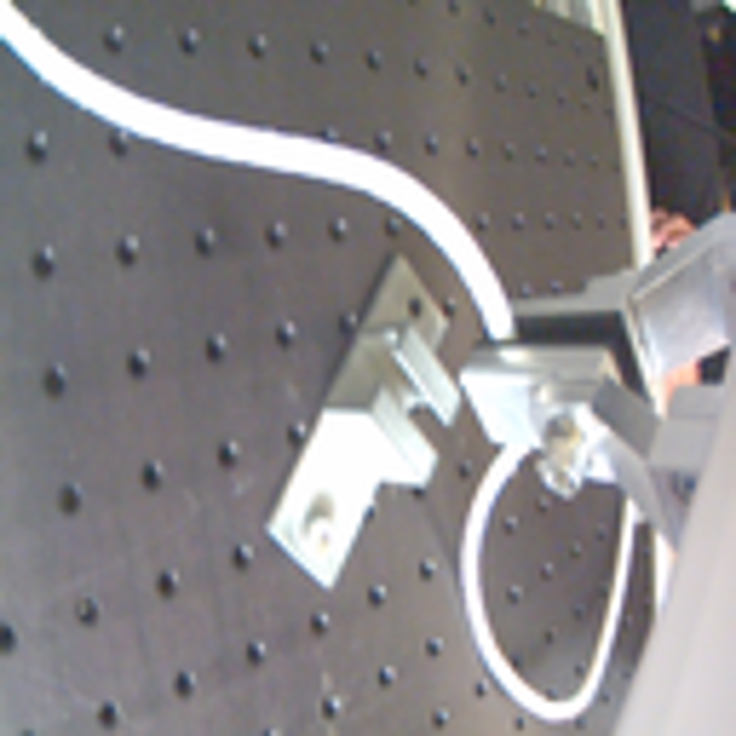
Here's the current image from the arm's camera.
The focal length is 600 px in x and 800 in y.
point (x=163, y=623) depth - 0.17 m
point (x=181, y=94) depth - 0.18 m
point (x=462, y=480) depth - 0.24 m
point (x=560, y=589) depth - 0.28 m
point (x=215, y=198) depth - 0.18 m
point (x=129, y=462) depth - 0.17 m
